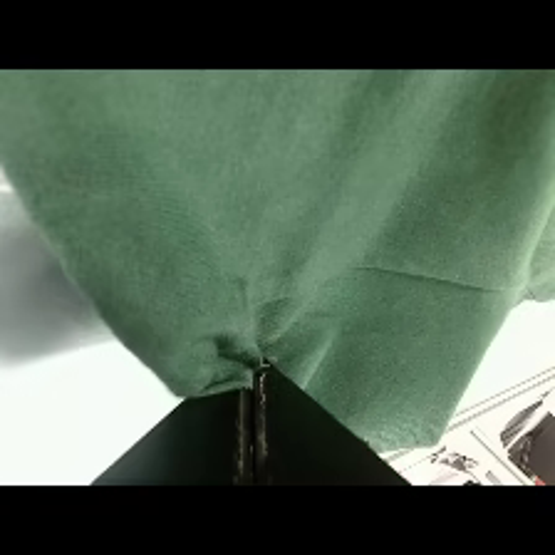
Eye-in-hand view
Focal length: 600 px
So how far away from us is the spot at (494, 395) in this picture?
43.9 cm.

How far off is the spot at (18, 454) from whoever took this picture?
16.0 cm.

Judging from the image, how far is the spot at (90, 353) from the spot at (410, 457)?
28.2 cm.

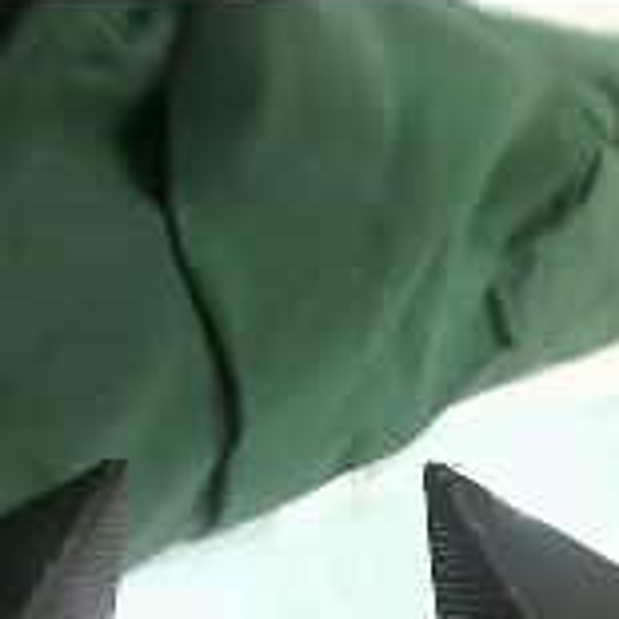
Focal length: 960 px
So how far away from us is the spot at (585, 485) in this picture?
47.4 cm.

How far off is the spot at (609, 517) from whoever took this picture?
50.7 cm.

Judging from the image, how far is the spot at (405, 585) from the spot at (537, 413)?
10.3 cm.

